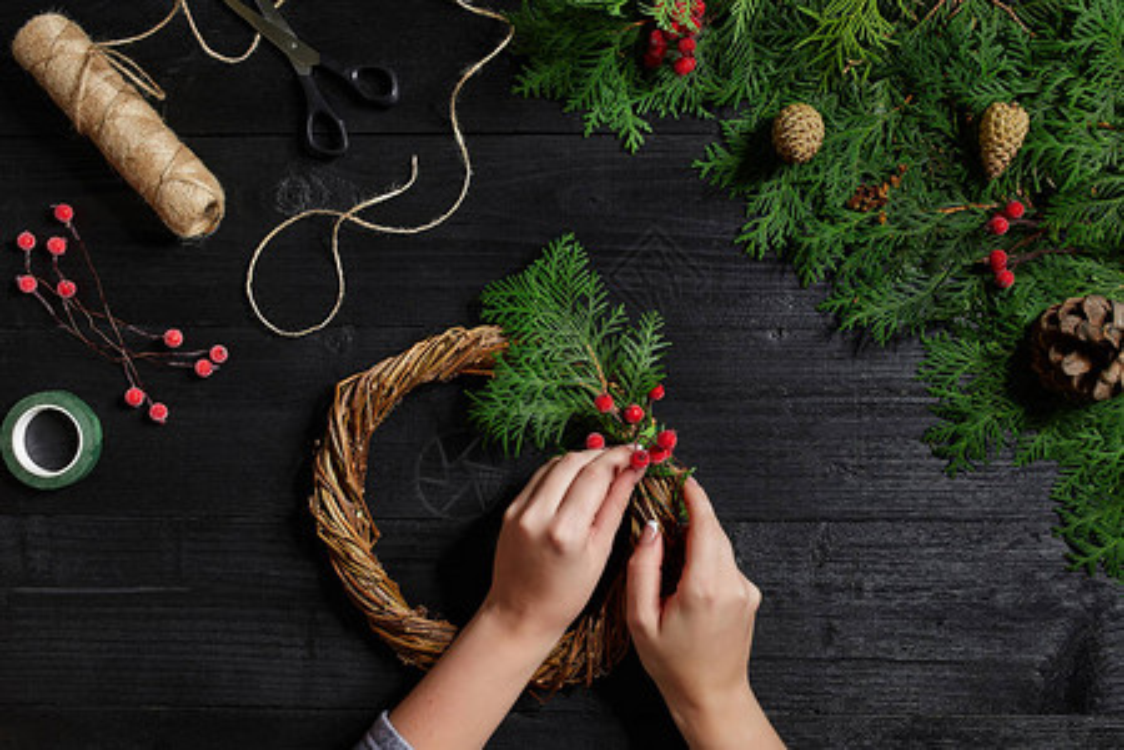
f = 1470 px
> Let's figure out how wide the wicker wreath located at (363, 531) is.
0.291 meters
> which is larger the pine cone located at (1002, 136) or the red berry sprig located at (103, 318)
the red berry sprig
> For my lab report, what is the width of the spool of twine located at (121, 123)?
0.051 meters
